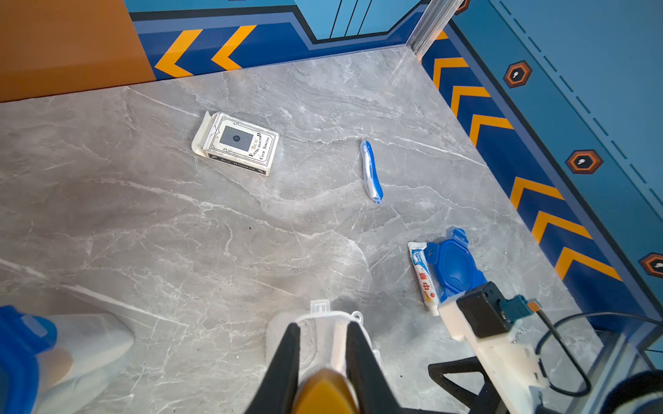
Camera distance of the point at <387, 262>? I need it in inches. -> 14.1
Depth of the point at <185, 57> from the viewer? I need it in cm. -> 36.1
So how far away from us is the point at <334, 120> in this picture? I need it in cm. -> 42.1
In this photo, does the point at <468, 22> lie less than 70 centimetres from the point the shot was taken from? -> yes
